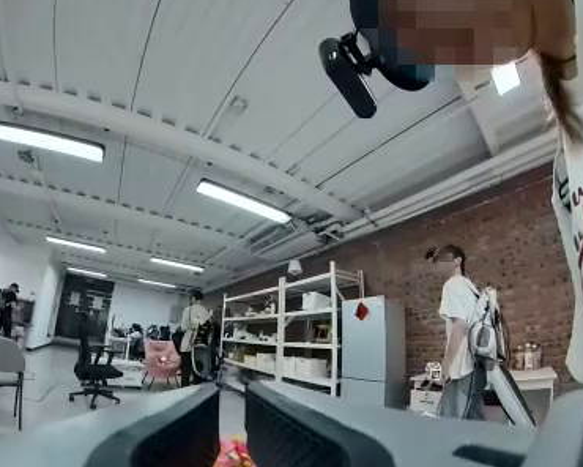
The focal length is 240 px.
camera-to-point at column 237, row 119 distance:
2.2m.
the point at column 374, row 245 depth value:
3.4m.
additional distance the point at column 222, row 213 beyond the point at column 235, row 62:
2.1m.
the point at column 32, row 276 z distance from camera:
3.2m.
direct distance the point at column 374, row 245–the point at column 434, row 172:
1.2m.
